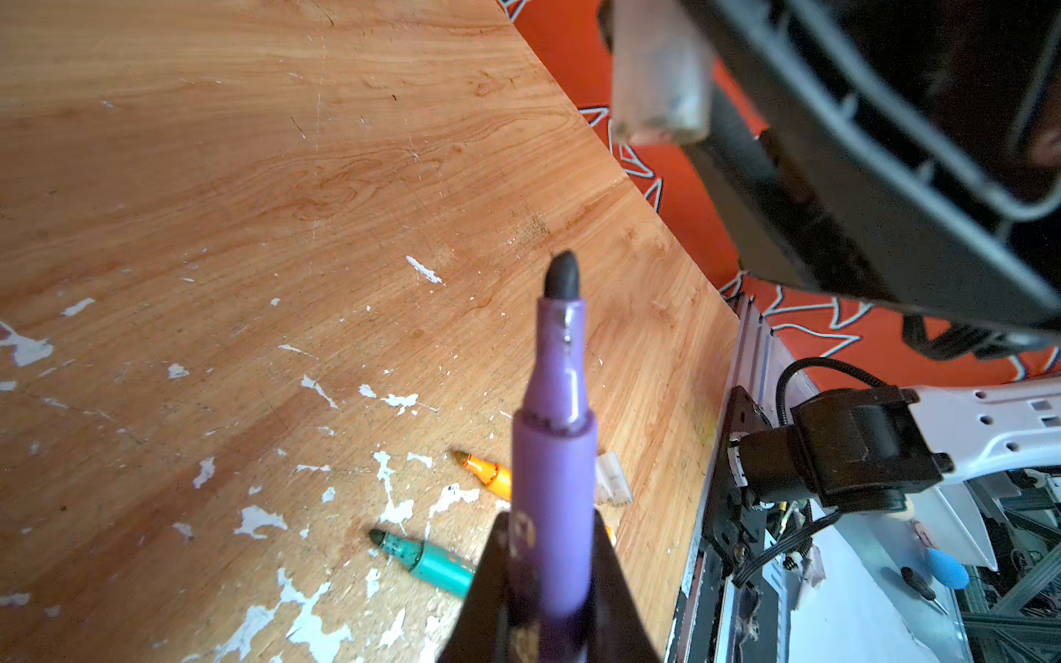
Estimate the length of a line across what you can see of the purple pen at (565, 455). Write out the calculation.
Physical size ~ 1.4 cm
Edges: (512, 454), (595, 457)
Size in the image = sqrt((595 - 512)**2 + (457 - 454)**2) = 83 px
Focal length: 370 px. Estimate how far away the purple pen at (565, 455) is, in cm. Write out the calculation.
Depth = focal length * physical size / size in the image = 370 * 1.4 / 83 = 6.2 cm
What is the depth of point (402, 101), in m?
0.326
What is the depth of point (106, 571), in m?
0.135
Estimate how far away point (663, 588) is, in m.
0.273
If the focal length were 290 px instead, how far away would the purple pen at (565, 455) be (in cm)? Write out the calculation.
Depth = focal length * physical size / size in the image = 290 * 1.4 / 83 = 4.9 cm
